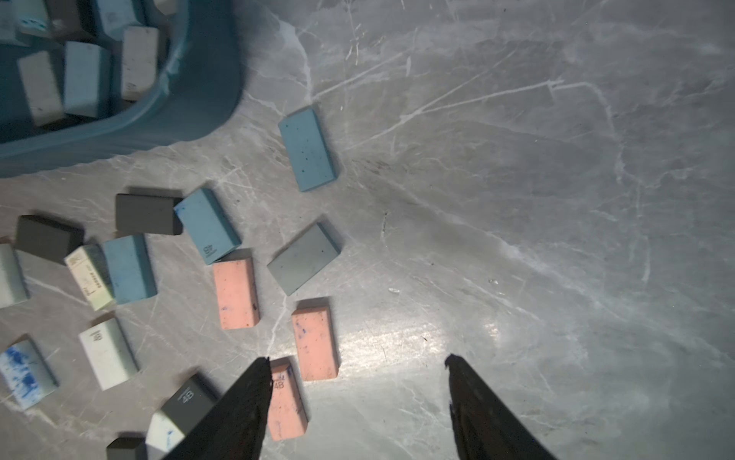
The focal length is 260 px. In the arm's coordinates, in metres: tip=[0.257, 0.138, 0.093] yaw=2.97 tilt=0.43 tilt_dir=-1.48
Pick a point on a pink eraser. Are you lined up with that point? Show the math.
Pink eraser: at (238, 312)
Where the gripper would land: (375, 298)
Error right in the picture ~ -0.093 m
Error up in the picture ~ -0.009 m
Picture right, in the arm's axes = (cos(yaw), sin(yaw)) = (cos(2.97), sin(2.97)) = (-0.985, 0.171)
Picture up, in the arm's axes = (-sin(yaw), cos(yaw)) = (-0.171, -0.985)
Move = error right * picture right + error up * picture up = -0.093 * (-0.985, 0.171) + (-0.009) * (-0.171, -0.985) = (0.093, -0.007) m
New position = tip + move = (0.257, 0.138) + (0.093, -0.007) = (0.350, 0.131) m
Distance to move = sqrt(0.093**2 + (-0.007)**2) = 0.093 m
Lined up (within 0.02 m)? 0.093 >= 0.02, so no
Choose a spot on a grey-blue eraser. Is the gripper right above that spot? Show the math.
Grey-blue eraser: at (312, 166)
Where the gripper would land: (375, 298)
Error right in the picture ~ -0.041 m
Error up in the picture ~ 0.082 m
Picture right, in the arm's axes = (cos(yaw), sin(yaw)) = (cos(2.97), sin(2.97)) = (-0.985, 0.171)
Picture up, in the arm's axes = (-sin(yaw), cos(yaw)) = (-0.171, -0.985)
Move = error right * picture right + error up * picture up = -0.041 * (-0.985, 0.171) + 0.082 * (-0.171, -0.985) = (0.026, -0.088) m
New position = tip + move = (0.257, 0.138) + (0.026, -0.088) = (0.283, 0.050) m
Distance to move = sqrt(0.026**2 + (-0.088)**2) = 0.092 m
Lined up (within 0.02 m)? 0.092 >= 0.02, so no
